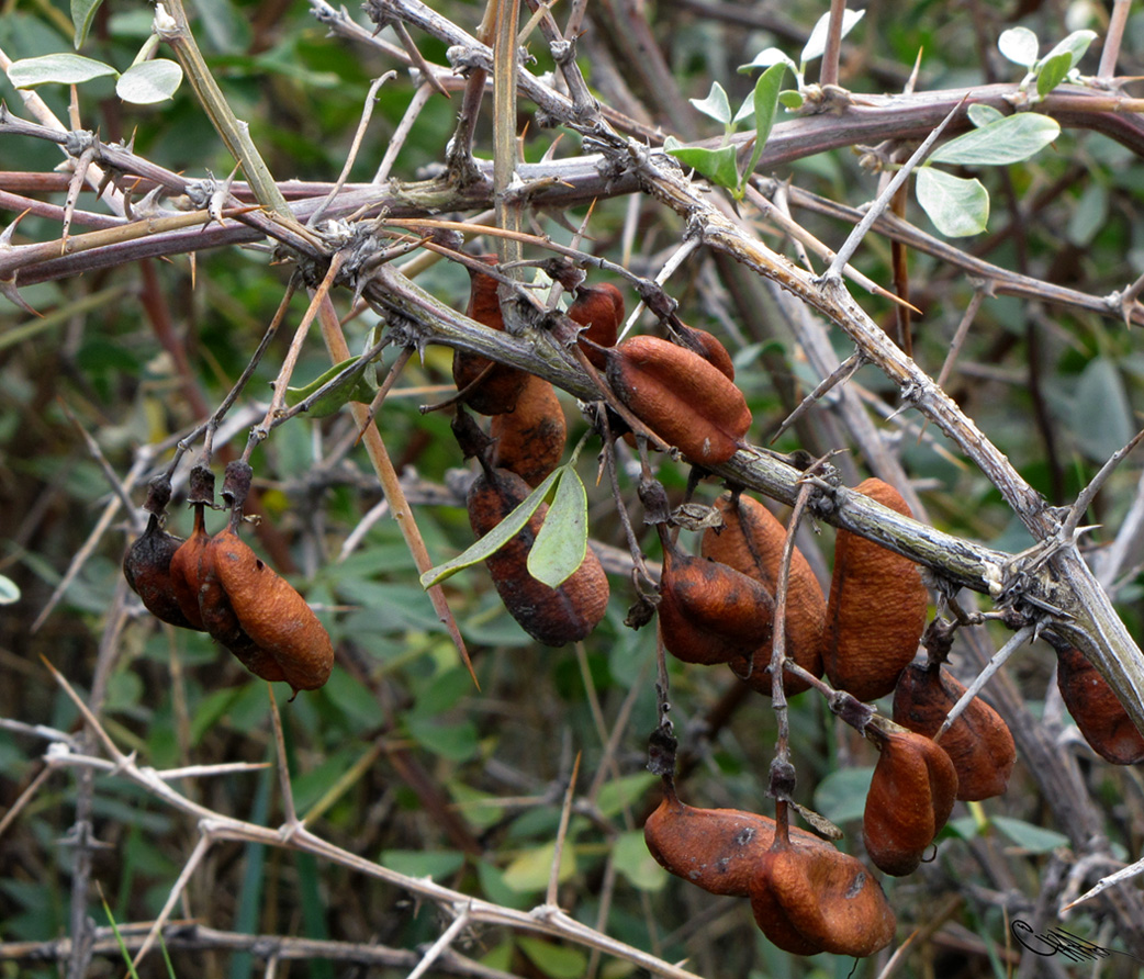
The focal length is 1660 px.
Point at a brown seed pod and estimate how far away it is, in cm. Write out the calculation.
Position in the image: (873, 607)
Edges: (866, 699), (879, 480)
Span in pixels = sqrt((879 - 866)**2 + (699 - 480)**2) = 219 px
Real span ~ 2.3 cm
Depth = focal length * real span / span in pixels = 1660 * 2.3 / 219 = 17.4 cm
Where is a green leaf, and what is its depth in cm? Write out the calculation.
Position in the image: (493, 536)
Edges: (423, 587), (562, 468)
Span in pixels = sqrt((562 - 423)**2 + (587 - 468)**2) = 183 px
Real span ~ 1.9 cm
Depth = focal length * real span / span in pixels = 1660 * 1.9 / 183 = 17.2 cm
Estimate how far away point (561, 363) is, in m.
0.176
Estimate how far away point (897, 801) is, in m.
0.166
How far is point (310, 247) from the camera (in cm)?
17.7
